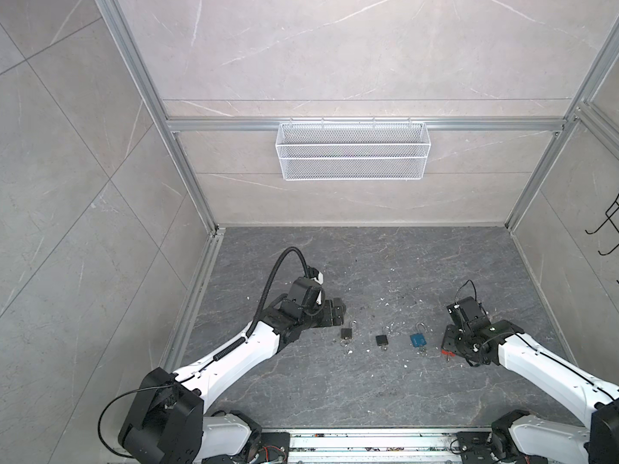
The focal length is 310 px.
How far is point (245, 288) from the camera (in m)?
1.056
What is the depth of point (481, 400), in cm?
82.8
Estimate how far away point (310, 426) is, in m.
0.791
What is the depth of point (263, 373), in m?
0.874
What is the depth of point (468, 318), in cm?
67.9
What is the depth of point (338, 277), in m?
1.081
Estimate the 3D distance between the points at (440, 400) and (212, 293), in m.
0.772
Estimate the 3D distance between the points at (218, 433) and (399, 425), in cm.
44.9
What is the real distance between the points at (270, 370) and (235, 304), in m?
0.260
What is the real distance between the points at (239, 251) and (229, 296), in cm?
18.7
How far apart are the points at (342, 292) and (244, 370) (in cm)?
54.1
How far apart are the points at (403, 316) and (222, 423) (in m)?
0.586
